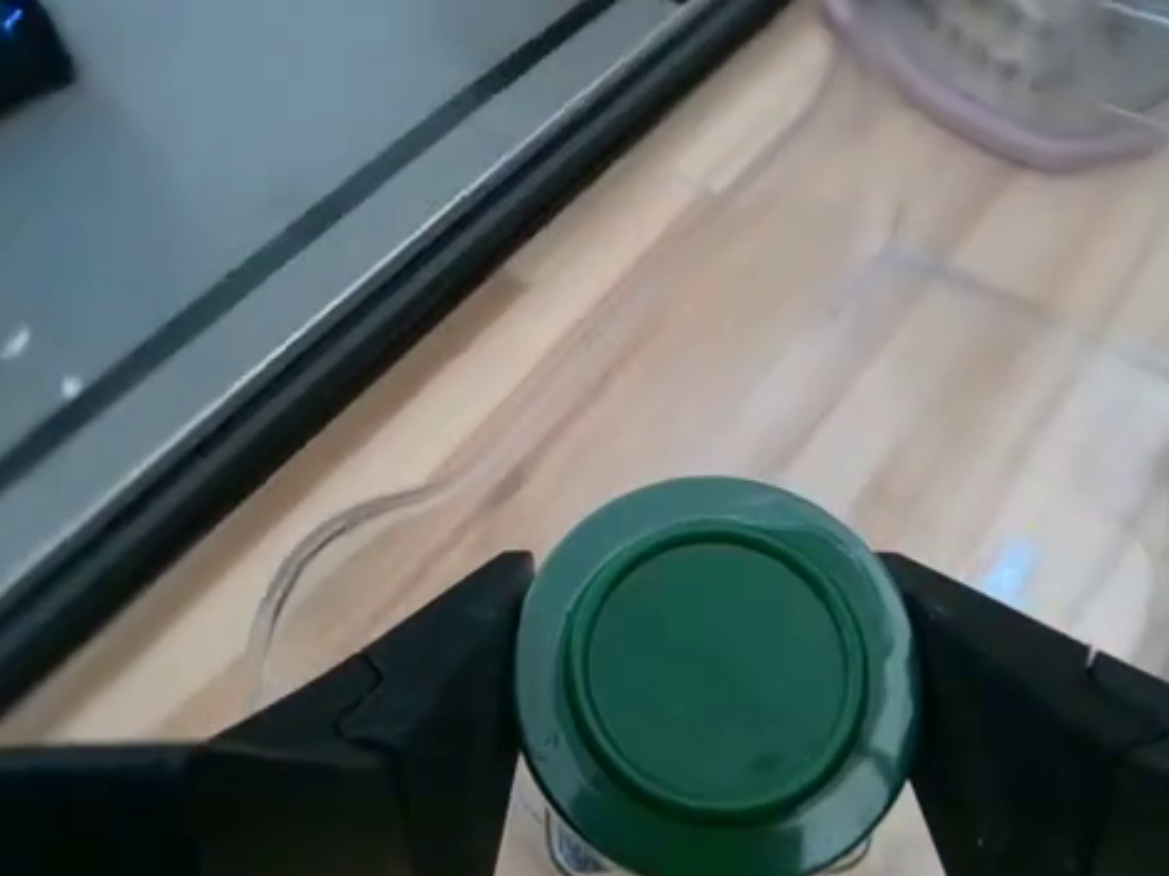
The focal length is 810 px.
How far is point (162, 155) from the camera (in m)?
1.596
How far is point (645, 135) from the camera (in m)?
0.326
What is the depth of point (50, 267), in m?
1.489
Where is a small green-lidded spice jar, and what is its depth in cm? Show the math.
Pixel: (715, 680)
Opposite edges: (518, 685), (916, 685)
Span in the image = 916 - 518 = 398 px
Real span ~ 4.0 cm
Depth = focal length * real span / span in the image = 810 * 4.0 / 398 = 8.1 cm
